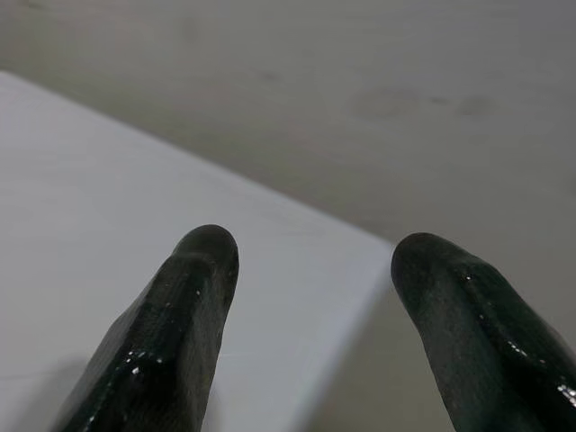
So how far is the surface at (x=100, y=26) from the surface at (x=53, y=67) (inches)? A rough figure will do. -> 7 inches
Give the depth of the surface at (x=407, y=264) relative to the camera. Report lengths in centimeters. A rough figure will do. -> 10 centimeters
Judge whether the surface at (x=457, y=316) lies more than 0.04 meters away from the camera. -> yes
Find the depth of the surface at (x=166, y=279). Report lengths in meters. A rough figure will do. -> 0.07 meters
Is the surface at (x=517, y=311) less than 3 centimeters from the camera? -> no
